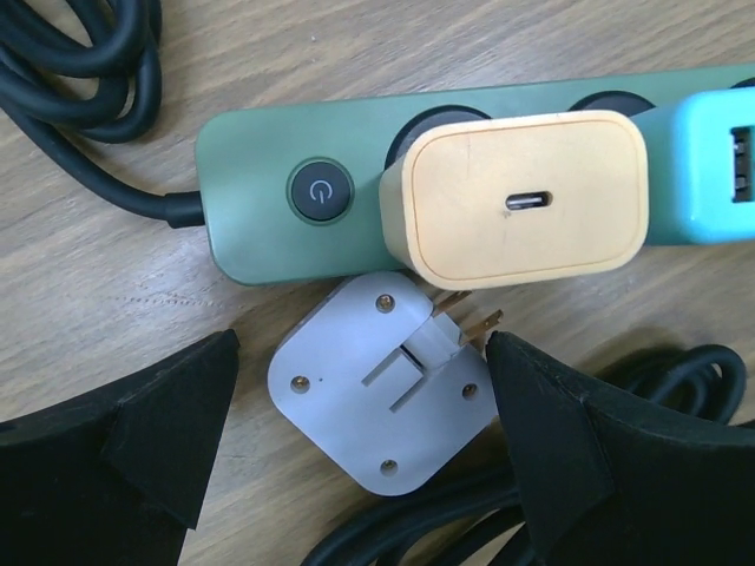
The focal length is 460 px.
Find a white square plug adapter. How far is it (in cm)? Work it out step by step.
Location: (375, 376)
Edge pixels: (327, 298), (468, 440)
Apparent size = sqrt((468 - 327)^2 + (440 - 298)^2) = 200 px
Actual size: about 6.5 cm
Distance = focal length * actual size / apparent size = 460 * 6.5 / 200 = 14.9 cm
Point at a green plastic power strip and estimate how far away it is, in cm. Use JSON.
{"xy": [289, 173], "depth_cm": 11.8}
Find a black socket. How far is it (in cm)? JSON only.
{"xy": [465, 112], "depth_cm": 11.8}
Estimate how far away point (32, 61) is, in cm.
11.8
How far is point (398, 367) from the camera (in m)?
0.142
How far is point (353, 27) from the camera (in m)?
0.141
